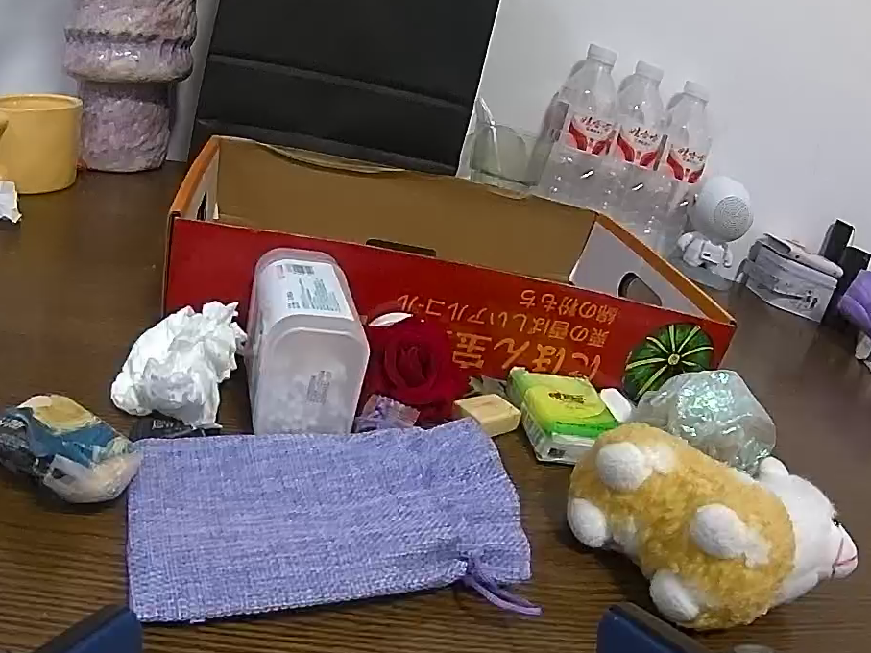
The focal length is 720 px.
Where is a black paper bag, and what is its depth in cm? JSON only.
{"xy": [356, 2], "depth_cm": 57.2}
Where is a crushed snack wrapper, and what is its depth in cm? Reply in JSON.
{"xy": [52, 449], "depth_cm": 23.4}
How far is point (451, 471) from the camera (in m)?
0.27
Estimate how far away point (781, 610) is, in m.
0.29
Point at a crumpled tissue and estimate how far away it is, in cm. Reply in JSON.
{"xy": [179, 366], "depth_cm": 28.5}
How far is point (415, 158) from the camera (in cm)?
65.1
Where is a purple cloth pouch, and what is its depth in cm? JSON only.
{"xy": [317, 525], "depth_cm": 24.8}
